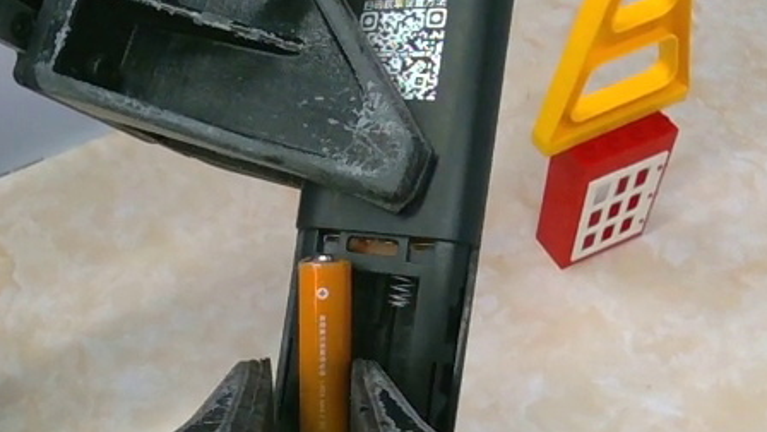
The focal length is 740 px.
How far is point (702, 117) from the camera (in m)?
0.557
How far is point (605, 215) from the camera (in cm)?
45.8
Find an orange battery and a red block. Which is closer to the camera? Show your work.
Orange battery: at (326, 273), depth ≈ 14.1 cm
Red block: at (603, 179), depth ≈ 42.7 cm
Compare the depths: 14.1 < 42.7
Closer to the camera: orange battery
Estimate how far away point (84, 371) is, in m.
0.482
